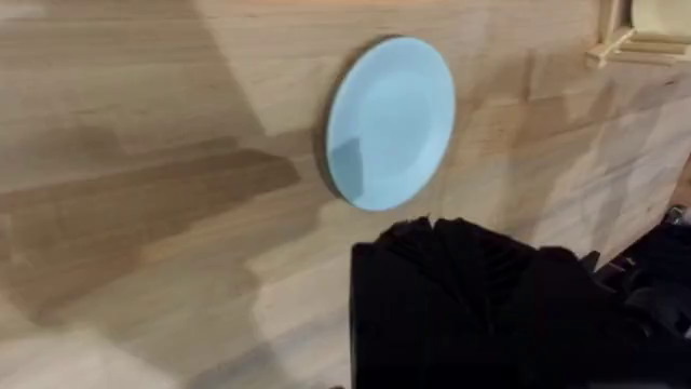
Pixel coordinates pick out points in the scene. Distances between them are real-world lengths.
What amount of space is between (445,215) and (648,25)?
0.300 meters

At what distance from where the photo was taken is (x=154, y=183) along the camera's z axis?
18.7 cm

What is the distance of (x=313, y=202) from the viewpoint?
0.251m

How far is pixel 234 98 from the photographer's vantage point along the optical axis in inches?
7.72

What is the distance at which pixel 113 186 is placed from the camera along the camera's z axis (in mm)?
176

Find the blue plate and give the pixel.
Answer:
[391, 122]

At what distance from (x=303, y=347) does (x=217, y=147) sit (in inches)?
6.84

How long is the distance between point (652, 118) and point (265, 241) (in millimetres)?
661

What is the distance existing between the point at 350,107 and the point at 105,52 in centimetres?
12.7

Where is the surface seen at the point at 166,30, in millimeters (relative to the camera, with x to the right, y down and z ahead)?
(-75, -72, 168)

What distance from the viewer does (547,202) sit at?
1.581ft

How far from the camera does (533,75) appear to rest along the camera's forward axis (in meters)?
0.356

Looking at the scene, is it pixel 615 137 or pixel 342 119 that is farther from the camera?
pixel 615 137

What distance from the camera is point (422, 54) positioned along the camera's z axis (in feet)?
0.831

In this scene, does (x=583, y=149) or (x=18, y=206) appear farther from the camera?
(x=583, y=149)

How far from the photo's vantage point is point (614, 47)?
40.3 centimetres

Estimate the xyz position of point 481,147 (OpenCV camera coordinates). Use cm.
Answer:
(12.2, -4.5, 34.7)

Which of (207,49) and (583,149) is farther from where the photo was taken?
(583,149)
